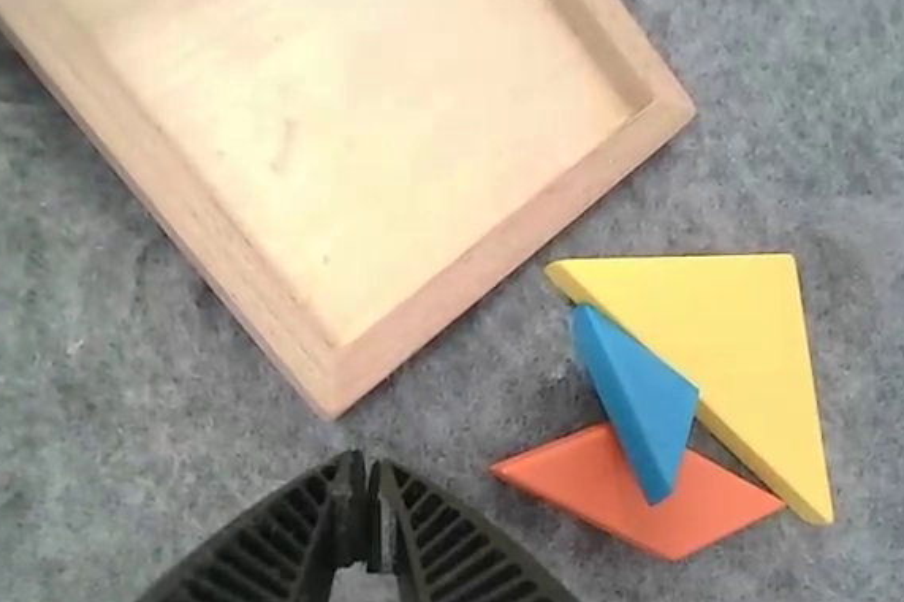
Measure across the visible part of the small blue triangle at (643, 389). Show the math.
Real size ≈ 1.9 cm
Opposite edges: (604, 409), (678, 373)
Size in the image = sqrt((678 - 604)^2 + (409 - 373)^2) = 82 px
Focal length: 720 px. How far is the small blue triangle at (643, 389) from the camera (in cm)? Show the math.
Distance from the camera = focal length * real size / size in the image = 720 * 1.9 / 82 = 16.7 cm
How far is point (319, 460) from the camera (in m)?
0.152
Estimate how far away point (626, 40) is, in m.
0.180
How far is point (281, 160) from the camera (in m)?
0.156
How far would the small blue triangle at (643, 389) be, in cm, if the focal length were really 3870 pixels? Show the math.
Distance from the camera = focal length * real size / size in the image = 3870 * 1.9 / 82 = 89.7 cm
